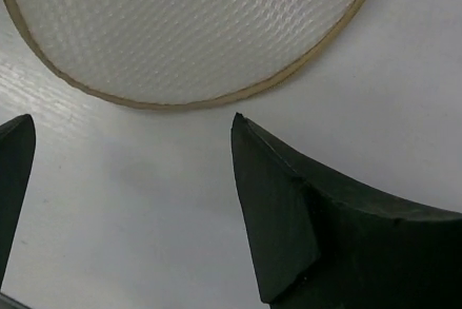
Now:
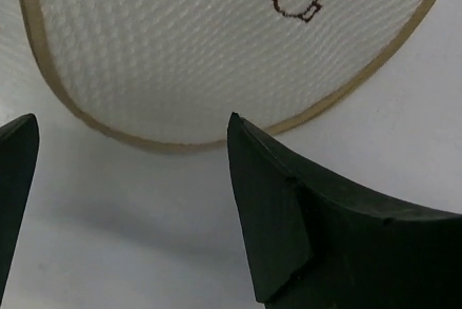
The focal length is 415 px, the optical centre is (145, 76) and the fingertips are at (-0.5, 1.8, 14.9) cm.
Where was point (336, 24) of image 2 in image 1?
out of view
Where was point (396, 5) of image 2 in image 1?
out of view
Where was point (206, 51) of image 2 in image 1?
[159, 18]
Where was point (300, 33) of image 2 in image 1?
out of view
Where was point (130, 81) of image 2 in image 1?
[104, 46]
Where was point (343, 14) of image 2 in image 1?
out of view
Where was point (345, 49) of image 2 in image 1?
[302, 13]
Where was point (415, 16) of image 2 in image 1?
out of view
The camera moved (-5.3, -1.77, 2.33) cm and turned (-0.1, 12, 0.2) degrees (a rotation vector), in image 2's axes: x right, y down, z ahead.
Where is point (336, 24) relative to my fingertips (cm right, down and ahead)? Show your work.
Same point in image 1: out of view, so can't triangulate
Depth ≈ 15.9 cm
Right of the camera = (x − centre x) × depth / focal length = (336 − 145) × 15.9 / 415 = 7.3 cm
Down from the camera = (y − centre y) × depth / focal length = (24 − 76) × 15.9 / 415 = -2.0 cm
From the fingertips = (right, down, depth) − fingertips = (7.3, -2.0, 15.9) − (-0.5, 1.8, 14.9) = (7.8, -3.8, 1.0) cm
Would closing now pinch that exact spot? no
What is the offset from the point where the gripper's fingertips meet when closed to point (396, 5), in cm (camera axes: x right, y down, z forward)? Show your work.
Same point in image 1: out of view, so can't triangulate
Depth ≈ 16.3 cm
Right of the camera = (x − centre x) × depth / focal length = (396 − 145) × 16.3 / 415 = 9.9 cm
Down from the camera = (y − centre y) × depth / focal length = (5 − 76) × 16.3 / 415 = -2.8 cm
From the fingertips = (right, down, depth) − fingertips = (9.9, -2.8, 16.3) − (-0.5, 1.8, 14.9) = (10.4, -4.6, 1.4) cm
Would closing now pinch that exact spot? no
